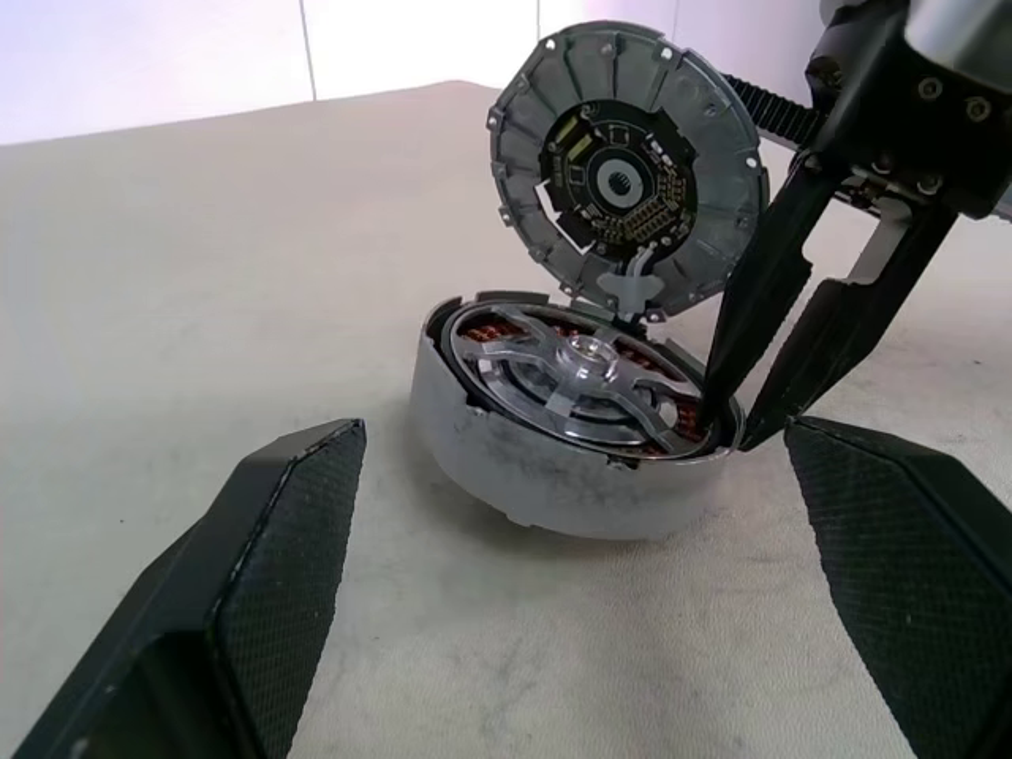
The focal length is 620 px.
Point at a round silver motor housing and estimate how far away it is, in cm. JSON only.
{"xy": [549, 483], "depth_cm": 13.7}
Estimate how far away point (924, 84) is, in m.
0.13
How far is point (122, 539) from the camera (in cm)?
16.0
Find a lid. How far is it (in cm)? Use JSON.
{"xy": [630, 174], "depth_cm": 15.8}
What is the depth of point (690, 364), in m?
0.18
